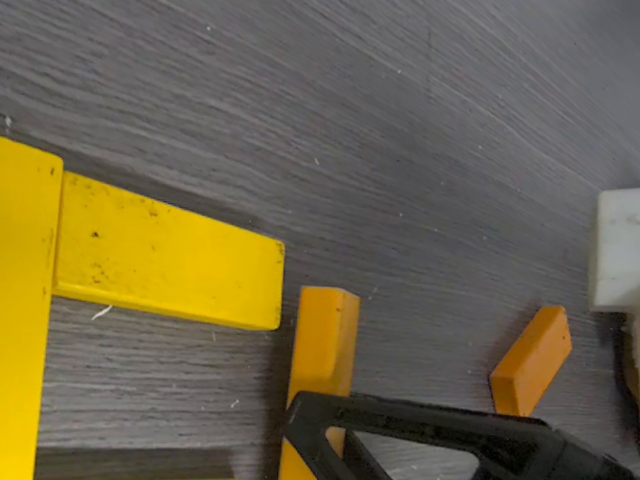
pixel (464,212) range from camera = 0.38 metres.
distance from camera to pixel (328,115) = 0.29 metres.
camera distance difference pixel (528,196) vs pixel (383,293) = 0.15 metres.
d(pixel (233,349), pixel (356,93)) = 0.13 metres.
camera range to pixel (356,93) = 0.31 metres.
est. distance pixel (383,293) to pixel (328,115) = 0.08 metres.
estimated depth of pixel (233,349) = 0.23 metres.
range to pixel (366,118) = 0.31 metres.
